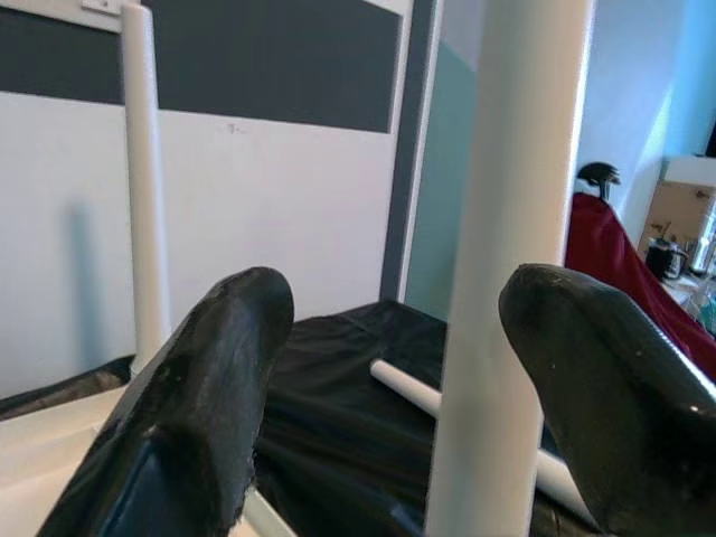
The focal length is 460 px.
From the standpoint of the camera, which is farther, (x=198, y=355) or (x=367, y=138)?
(x=367, y=138)

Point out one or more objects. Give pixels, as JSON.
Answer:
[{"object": "upright leg", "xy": [508, 270]}]

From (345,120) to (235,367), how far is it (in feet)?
2.69

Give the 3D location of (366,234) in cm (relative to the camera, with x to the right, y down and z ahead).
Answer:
(0.9, -7.2, 92.7)

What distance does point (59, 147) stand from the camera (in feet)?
1.68

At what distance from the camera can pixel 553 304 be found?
0.08 metres

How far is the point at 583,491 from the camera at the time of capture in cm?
7.2

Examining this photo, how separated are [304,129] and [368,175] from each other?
174 millimetres

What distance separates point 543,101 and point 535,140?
10 millimetres

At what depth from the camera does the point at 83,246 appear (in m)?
0.55

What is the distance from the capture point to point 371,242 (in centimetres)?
94.2

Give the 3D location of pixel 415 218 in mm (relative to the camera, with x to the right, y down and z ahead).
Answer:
(122, -117, 1038)

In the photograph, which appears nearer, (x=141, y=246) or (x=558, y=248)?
(x=558, y=248)

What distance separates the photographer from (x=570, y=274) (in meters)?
0.08

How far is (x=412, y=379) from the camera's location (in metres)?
0.67

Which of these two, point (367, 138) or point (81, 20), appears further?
point (367, 138)

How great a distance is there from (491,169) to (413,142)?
877 millimetres

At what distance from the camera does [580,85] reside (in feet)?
0.41
